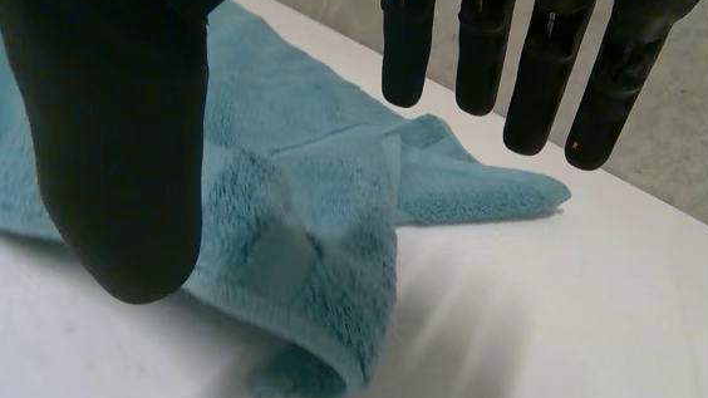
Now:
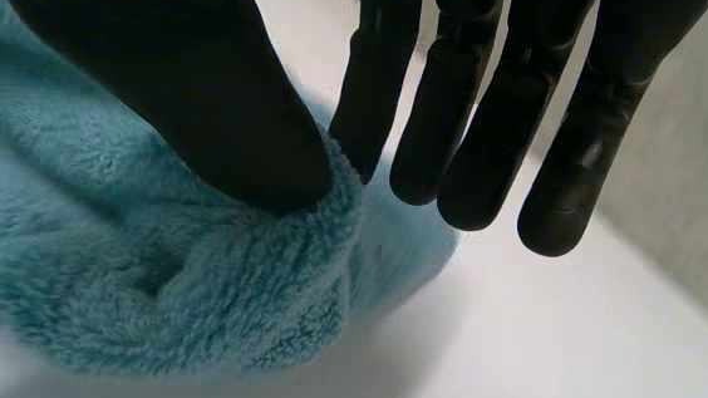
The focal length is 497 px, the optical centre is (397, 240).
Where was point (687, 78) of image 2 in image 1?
out of view
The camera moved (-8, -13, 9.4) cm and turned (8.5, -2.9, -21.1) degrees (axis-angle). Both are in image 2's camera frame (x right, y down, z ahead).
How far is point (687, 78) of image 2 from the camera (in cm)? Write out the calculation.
Same point in image 1: out of view, so can't triangulate
Estimated depth ≈ 53.7 cm
